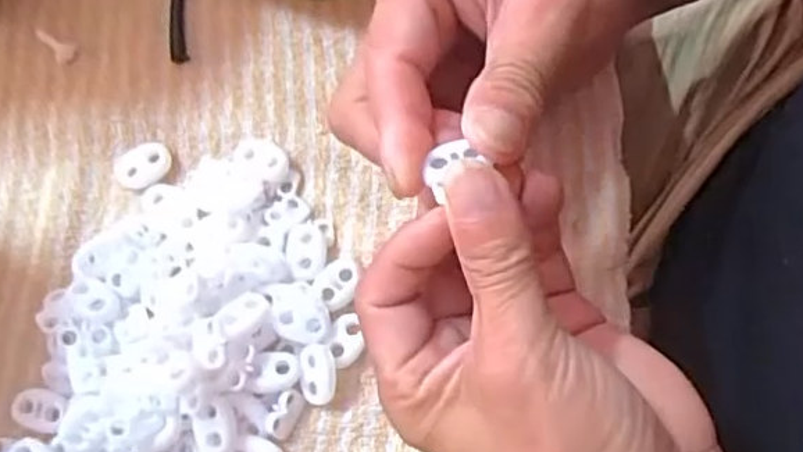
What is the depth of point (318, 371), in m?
0.29
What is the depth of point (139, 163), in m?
0.31
